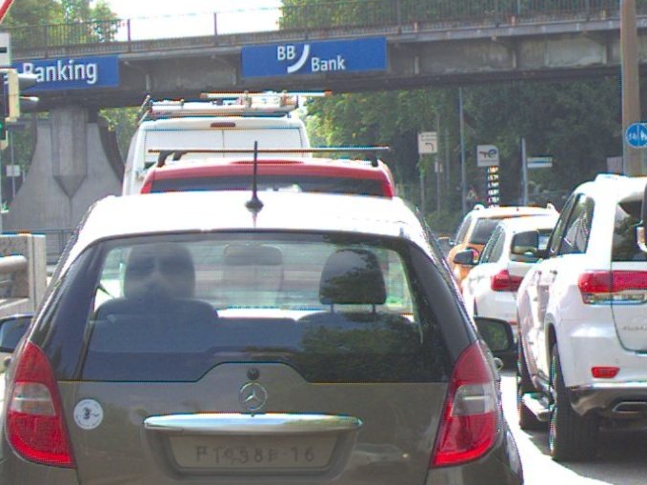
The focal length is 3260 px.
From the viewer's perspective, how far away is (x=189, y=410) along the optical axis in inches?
403

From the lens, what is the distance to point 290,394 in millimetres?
10203

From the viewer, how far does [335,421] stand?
10.2m

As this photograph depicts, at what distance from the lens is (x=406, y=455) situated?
33.4ft

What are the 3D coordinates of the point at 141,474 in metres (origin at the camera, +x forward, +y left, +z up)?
(10.23, 0.57, -0.72)

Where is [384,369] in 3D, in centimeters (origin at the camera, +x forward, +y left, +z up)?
(1022, -19, -39)

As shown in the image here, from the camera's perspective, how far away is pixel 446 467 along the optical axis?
1022cm

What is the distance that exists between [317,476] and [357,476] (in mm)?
263

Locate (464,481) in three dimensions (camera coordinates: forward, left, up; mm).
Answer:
(10258, -442, -747)

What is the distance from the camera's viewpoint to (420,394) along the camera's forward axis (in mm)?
10254

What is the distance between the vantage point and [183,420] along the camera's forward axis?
1020 cm

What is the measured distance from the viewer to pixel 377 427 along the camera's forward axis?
10161mm

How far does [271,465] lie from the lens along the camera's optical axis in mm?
10235
